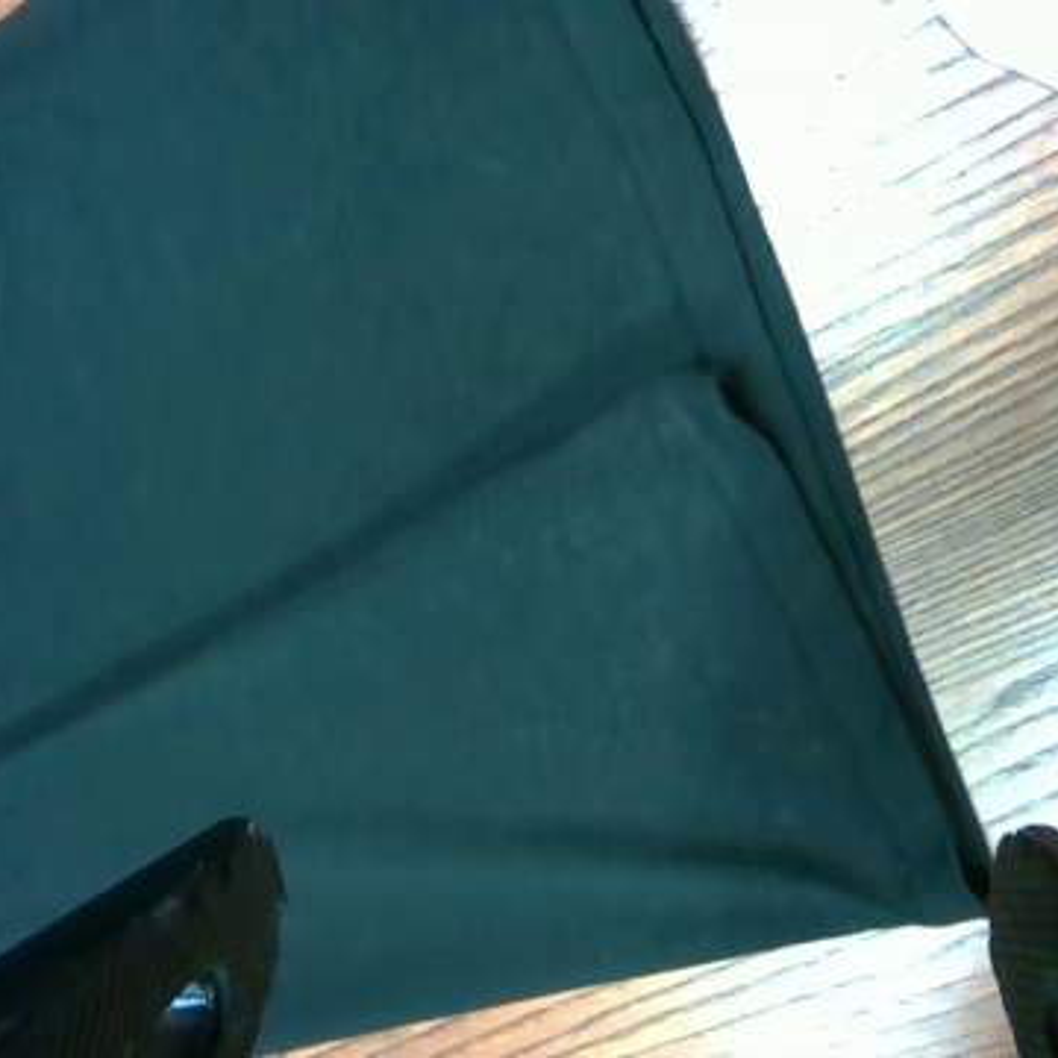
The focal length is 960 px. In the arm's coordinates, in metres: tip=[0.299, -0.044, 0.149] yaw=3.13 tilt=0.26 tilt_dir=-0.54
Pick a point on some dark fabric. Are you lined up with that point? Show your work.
Dark fabric: pixel (277, 489)
Going straight down, the gripper lands at: (776, 486)
Gap right in the picture ≈ -0.146 m
Gap up in the picture ≈ -0.011 m
Picture right, in the arm's axes = (cos(yaw), sin(yaw)) = (cos(3.13), sin(3.13)) = (-1.000, 0.012)
Picture up, in the arm's axes = (-sin(yaw), cos(yaw)) = (-0.012, -1.000)
Move = gap right · picture right + gap up · picture up = -0.146 · (-1.000, 0.012) + (-0.011) · (-0.012, -1.000) = (0.146, 0.009) m
Target = tip + move = (0.299, -0.044) + (0.146, 0.009) = (0.445, -0.035) m
Distance to move = √(0.146² + 0.009²) = 0.146 m
Lined up (within 0.02 m)? 0.146 ≥ 0.02, so no
